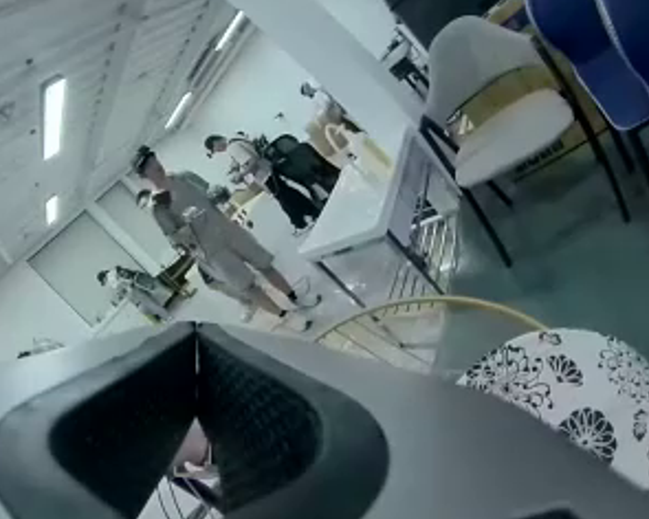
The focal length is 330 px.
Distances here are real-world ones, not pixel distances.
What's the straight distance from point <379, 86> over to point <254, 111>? 2.64 m.
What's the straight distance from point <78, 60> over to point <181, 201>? 1.37 m.
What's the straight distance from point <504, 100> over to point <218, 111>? 3.45 m.
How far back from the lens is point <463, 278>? 1.42 m.
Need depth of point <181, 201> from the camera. 2.14 m.
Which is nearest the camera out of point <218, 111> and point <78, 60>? Point <78, 60>.
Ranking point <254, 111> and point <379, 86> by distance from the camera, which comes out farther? Point <254, 111>.
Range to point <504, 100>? 1.19 m.
